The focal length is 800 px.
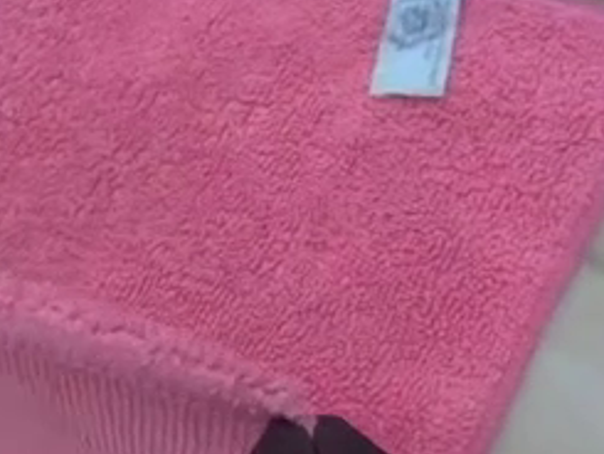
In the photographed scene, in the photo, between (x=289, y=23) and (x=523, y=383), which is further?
(x=289, y=23)

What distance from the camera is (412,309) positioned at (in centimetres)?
20.6

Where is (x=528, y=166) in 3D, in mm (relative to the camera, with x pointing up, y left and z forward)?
(15, -58, 218)

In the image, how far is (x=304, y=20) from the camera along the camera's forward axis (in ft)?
0.805

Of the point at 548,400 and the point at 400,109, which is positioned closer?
the point at 548,400

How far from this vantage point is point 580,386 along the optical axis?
0.193m

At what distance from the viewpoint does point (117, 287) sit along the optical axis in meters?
0.220

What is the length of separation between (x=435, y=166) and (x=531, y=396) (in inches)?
2.57

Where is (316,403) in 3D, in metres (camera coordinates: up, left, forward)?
(-0.045, -0.003, 0.200)

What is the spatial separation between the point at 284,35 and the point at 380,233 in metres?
0.069

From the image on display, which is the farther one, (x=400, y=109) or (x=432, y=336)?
(x=400, y=109)

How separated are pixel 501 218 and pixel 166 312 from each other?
91mm

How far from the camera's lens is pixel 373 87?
0.232 meters

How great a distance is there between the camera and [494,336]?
20.1 cm

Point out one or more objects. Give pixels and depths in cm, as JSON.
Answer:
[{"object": "small white label", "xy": [417, 30], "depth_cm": 23.7}]

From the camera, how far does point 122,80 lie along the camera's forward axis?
0.247m

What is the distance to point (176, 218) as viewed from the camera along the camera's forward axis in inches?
8.90

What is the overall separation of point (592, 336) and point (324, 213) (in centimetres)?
7.4
